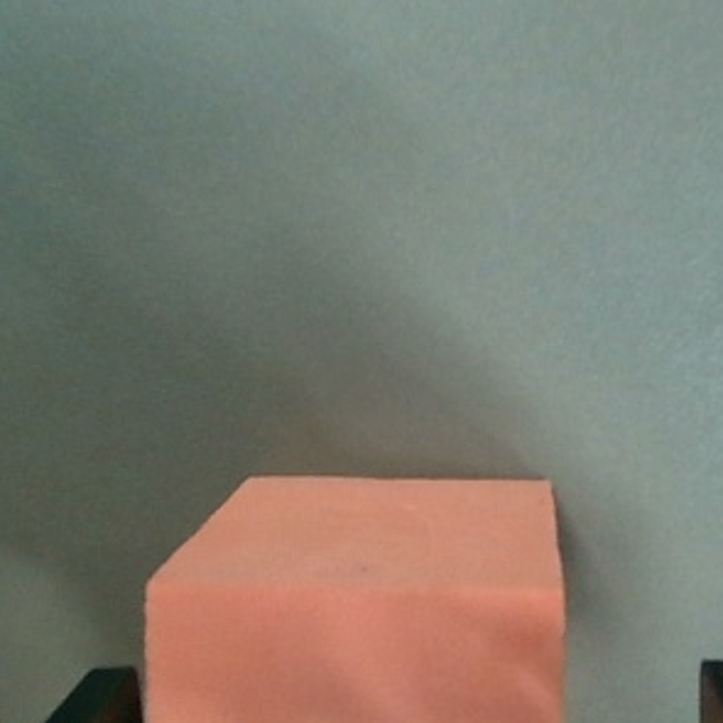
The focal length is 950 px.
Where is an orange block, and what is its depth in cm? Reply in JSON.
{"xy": [359, 633], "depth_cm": 13.1}
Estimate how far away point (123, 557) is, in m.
0.194
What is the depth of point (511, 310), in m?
0.189
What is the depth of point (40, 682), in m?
0.197
